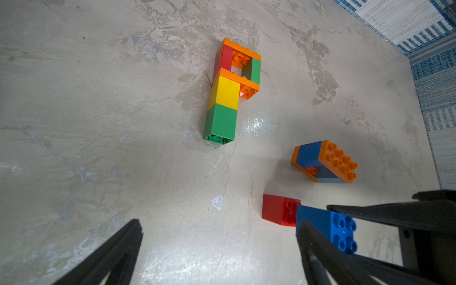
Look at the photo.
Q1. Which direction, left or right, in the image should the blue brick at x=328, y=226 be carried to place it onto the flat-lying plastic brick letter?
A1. left

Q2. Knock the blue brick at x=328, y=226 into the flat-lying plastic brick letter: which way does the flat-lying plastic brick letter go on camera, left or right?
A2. left

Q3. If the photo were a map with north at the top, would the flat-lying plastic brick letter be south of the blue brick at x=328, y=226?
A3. no

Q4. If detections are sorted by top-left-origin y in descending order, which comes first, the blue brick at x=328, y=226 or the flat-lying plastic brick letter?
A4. the blue brick

